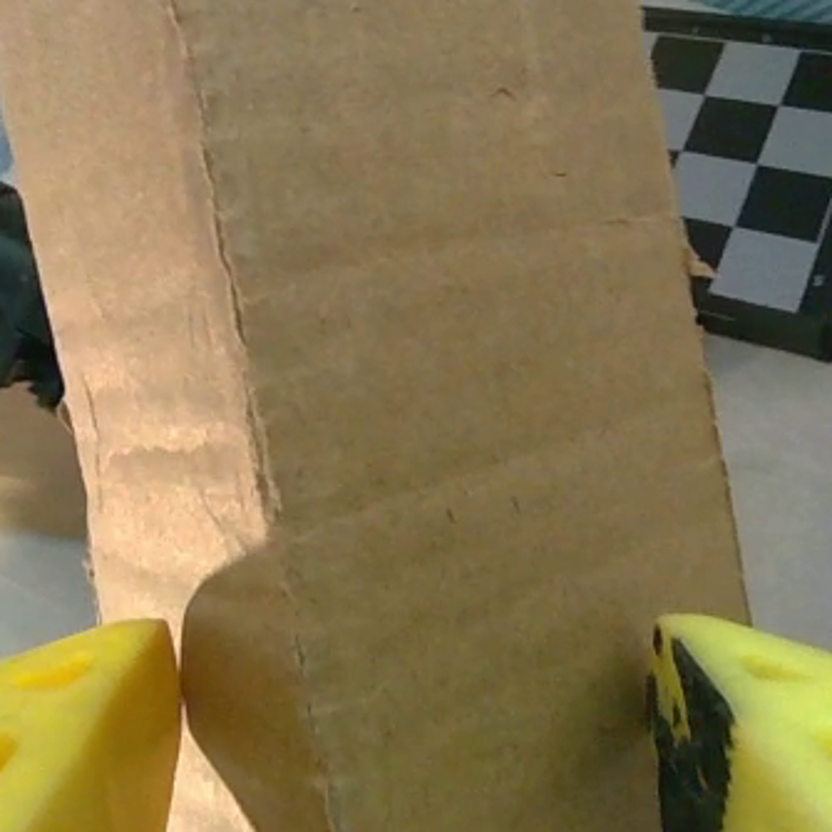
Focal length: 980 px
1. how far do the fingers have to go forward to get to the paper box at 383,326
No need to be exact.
~1 cm
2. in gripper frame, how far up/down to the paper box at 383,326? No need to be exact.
3 cm up
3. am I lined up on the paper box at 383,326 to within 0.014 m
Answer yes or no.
no
